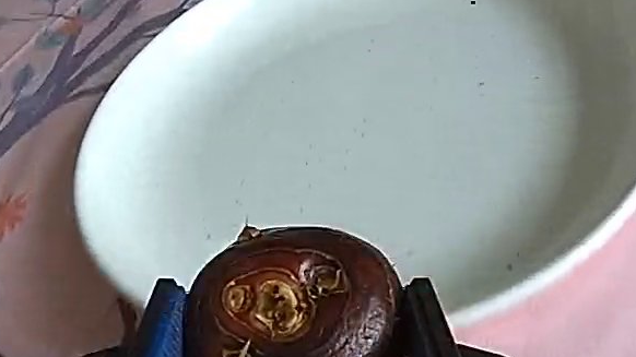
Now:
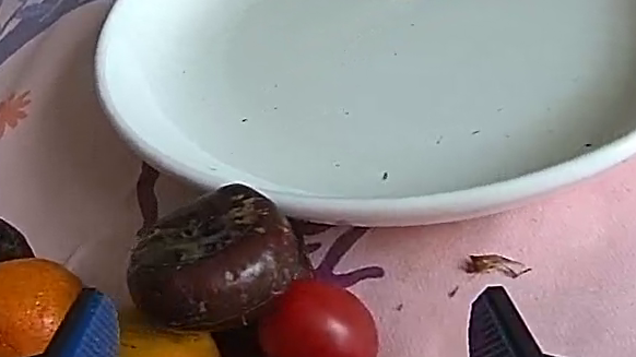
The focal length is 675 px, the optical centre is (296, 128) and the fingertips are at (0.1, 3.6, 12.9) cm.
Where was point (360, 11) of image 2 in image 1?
[315, 119]
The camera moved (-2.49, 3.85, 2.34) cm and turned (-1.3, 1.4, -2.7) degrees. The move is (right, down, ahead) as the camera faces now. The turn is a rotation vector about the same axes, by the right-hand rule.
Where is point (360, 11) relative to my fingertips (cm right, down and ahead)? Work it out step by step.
Same point in image 1: (315, 119)
Lens distortion: small
Without the rotation = (315, 119) rotated by (1.3, -1.4, 2.7) degrees = (299, 104)
Shift in y = 104 − 11 = 93 px
Pixels from centre = 104 − 128 = -24 px
Depth = (focal length × move down − pixels from centre × move ahead) ÷ shift = (675 × 3.85 − (-24) × 2.34) ÷ 93 = (2598.75 − (-56.16)) ÷ 93 = 2654.91 ÷ 93 = 28.5 cm
Right of the camera = (x − centre x) × depth ÷ focal length = (360 − 296) × 28.5 ÷ 675 = 2.7 cm
Down from the camera = (y − centre y) × depth ÷ focal length = (11 − 128) × 28.5 ÷ 675 = -4.9 cm
From the fingertips = (right, down, depth) − fingertips = (2.7, -4.9, 28.5) − (0.1, 3.6, 12.9) = (2.6, -8.5, 15.6) cm
If I closed now, would that point be between the fingertips? no
